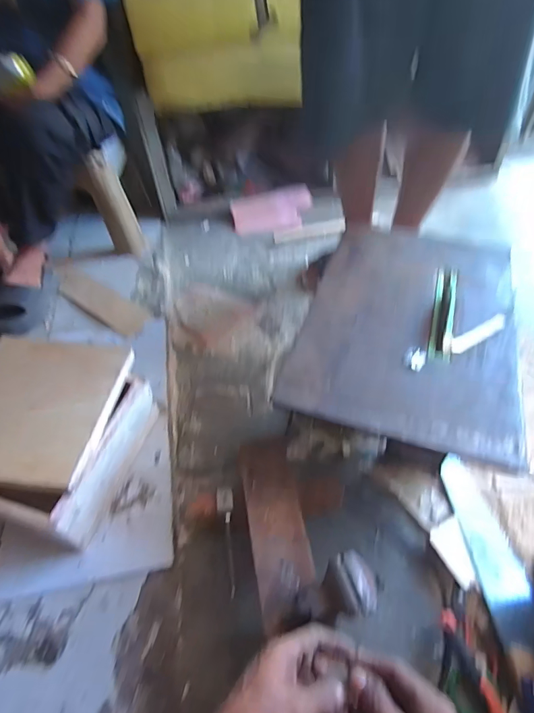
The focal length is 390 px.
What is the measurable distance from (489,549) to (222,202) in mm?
1201

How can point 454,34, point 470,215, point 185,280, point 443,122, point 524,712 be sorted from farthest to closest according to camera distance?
point 470,215
point 185,280
point 443,122
point 454,34
point 524,712

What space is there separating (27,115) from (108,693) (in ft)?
3.085

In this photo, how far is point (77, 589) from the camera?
61.3cm

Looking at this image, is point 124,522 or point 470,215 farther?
point 470,215

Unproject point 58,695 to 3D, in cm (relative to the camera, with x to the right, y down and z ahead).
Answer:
(-28.4, 46.1, 53.6)

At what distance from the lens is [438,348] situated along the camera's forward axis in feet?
1.966

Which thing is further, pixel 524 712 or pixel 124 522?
pixel 124 522

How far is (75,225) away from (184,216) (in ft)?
1.134

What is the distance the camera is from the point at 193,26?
0.963 metres

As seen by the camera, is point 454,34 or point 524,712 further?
point 454,34

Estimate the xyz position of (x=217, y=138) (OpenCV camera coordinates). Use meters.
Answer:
(-0.154, -0.679, 1.227)

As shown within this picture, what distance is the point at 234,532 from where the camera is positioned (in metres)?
0.603

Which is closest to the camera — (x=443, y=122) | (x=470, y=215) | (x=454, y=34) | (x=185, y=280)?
(x=454, y=34)

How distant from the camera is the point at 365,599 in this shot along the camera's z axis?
44.1 cm

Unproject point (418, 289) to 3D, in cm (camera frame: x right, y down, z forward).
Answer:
(26.4, -11.7, 68.8)

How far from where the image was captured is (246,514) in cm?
58.5

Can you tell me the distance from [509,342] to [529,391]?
30.7 cm

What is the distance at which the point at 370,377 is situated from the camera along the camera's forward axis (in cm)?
57.2

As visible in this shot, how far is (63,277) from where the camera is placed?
1072 millimetres

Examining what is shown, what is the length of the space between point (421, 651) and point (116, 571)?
46.8 centimetres

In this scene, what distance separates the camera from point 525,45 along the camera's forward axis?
60.6 centimetres

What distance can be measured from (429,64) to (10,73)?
90.3 cm
